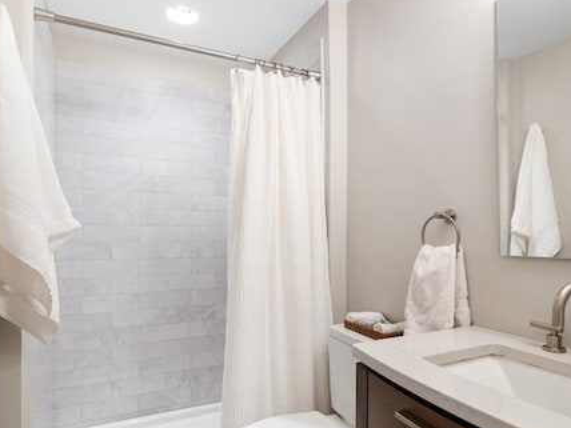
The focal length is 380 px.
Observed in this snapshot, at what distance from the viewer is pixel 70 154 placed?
7.67 ft

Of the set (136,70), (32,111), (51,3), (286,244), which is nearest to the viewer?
(32,111)

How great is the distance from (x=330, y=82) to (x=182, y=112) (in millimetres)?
1146

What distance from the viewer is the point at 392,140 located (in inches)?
64.5

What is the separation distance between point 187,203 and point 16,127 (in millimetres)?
1532

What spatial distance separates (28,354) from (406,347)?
1233mm

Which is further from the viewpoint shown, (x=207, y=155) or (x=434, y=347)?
(x=207, y=155)

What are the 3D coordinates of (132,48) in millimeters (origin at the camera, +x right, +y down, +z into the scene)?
(-950, -1032, 2541)

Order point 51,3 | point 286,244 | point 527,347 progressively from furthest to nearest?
point 51,3
point 286,244
point 527,347

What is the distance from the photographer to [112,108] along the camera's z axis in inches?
97.2

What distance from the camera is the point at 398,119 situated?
161cm

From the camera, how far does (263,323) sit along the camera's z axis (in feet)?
5.59

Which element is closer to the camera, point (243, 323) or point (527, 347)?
point (527, 347)

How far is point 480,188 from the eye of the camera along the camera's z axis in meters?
1.24

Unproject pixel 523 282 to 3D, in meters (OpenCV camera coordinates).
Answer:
(0.71, 0.20, 1.10)

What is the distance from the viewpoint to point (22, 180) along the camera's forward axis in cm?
106

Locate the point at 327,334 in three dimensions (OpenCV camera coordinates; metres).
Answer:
(0.20, 0.57, 1.79)

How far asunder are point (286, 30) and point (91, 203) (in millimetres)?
1537

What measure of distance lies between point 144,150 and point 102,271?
794 millimetres

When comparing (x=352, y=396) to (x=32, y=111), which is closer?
(x=32, y=111)

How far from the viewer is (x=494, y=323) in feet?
3.87

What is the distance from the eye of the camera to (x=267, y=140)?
183cm

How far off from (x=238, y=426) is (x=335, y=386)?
0.46 metres
